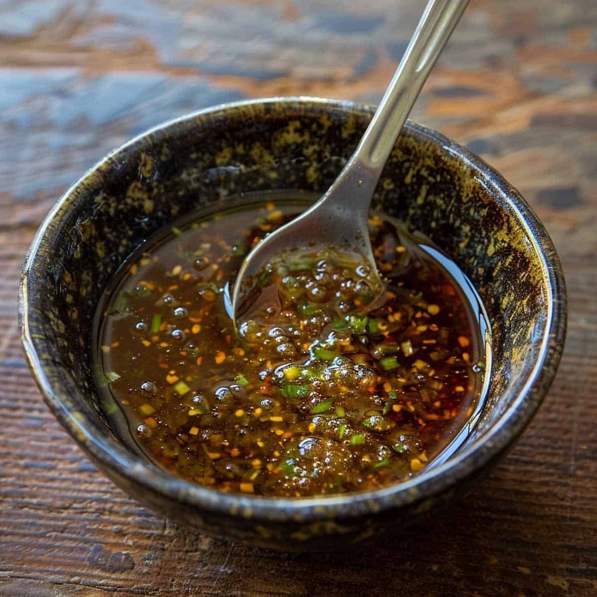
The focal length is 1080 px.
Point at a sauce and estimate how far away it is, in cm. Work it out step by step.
Position in the image: (290, 357)
Edges: (99, 348), (487, 369)
Apparent span = sqrt((487 - 99)^2 + (369 - 348)^2) = 389 px
True span: about 8.7 cm
Depth = focal length * true span / apparent span = 1080 * 8.7 / 389 = 24.2 cm
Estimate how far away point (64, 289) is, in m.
0.236
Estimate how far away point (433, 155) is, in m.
0.253
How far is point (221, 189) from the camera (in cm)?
27.5
